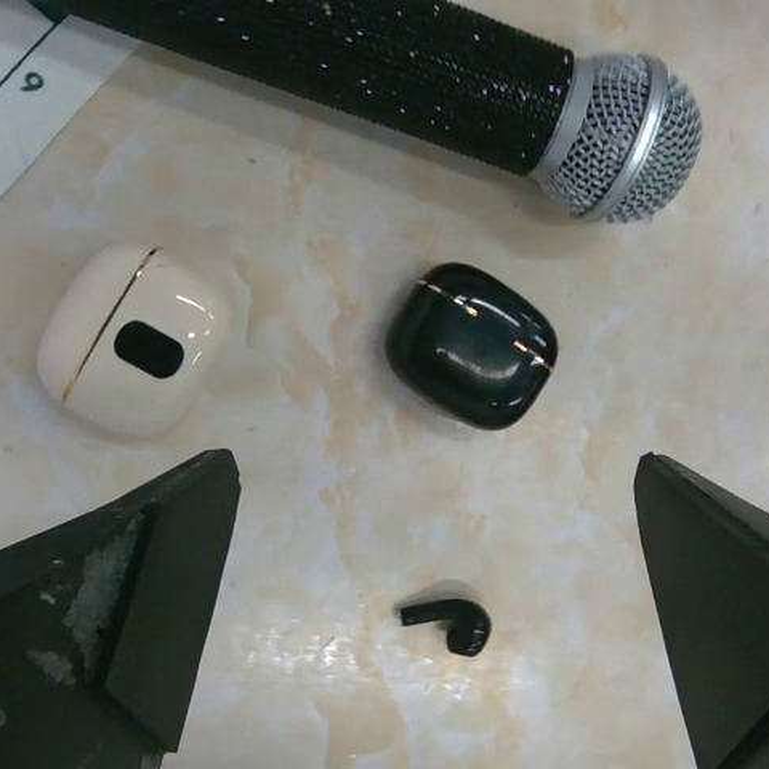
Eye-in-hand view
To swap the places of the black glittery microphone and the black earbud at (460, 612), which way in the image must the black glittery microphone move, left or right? Left.
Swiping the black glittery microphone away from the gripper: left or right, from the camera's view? Right.
